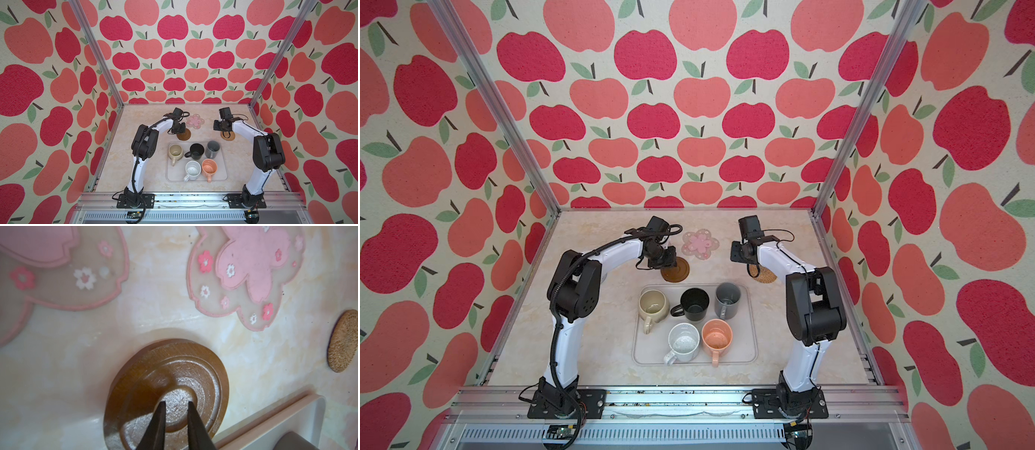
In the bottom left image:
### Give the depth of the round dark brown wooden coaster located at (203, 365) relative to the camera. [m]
0.101

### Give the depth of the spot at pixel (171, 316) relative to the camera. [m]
0.100

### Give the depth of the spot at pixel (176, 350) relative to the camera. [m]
0.091

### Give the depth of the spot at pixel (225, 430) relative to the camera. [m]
0.147

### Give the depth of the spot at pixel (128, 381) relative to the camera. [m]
0.082

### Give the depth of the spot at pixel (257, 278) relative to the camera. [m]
0.127

